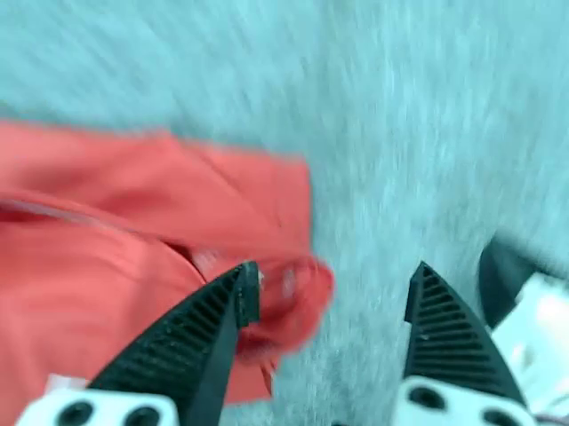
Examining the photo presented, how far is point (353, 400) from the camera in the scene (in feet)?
0.849

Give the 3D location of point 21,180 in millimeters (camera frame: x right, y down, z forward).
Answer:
(-119, -13, 192)

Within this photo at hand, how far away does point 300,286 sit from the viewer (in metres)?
0.243

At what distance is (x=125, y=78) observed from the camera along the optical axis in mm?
211

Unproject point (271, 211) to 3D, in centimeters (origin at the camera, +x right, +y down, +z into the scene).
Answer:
(-0.1, 0.2, 23.8)

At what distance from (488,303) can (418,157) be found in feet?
0.383

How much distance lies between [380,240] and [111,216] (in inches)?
6.60

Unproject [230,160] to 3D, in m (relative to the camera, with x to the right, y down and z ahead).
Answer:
(-0.024, -0.027, 0.229)

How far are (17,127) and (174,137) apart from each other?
2.87 inches

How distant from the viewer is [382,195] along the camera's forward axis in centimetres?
27.4

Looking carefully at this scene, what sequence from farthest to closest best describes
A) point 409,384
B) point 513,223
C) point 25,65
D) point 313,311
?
point 513,223 > point 313,311 > point 25,65 > point 409,384

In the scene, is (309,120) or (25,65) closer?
(25,65)

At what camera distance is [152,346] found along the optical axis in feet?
0.297

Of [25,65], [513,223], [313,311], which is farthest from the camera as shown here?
[513,223]

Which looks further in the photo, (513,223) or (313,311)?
(513,223)

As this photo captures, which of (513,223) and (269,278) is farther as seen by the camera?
(513,223)

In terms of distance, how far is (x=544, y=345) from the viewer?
0.549ft

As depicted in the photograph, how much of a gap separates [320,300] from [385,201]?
82mm

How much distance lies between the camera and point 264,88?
238 millimetres

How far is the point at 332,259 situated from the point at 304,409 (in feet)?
0.302

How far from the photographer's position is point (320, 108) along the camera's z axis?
10.02 inches

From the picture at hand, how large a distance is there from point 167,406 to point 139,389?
0.010 m

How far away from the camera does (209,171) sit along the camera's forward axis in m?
0.221
